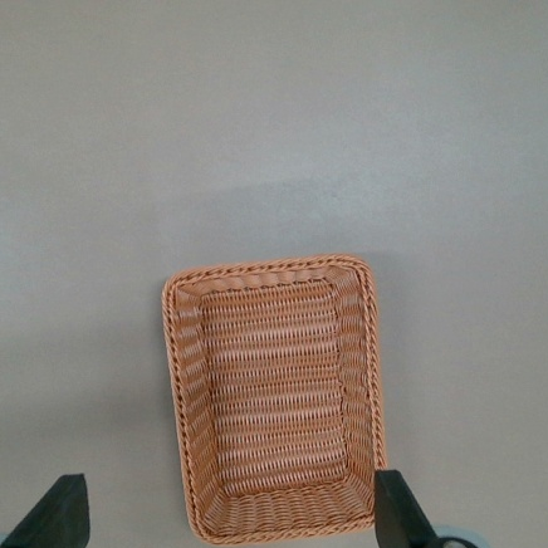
The estimated width of the basket is 243 millimeters.
Relative to the camera, the basket sits at a depth of 625 millimeters.
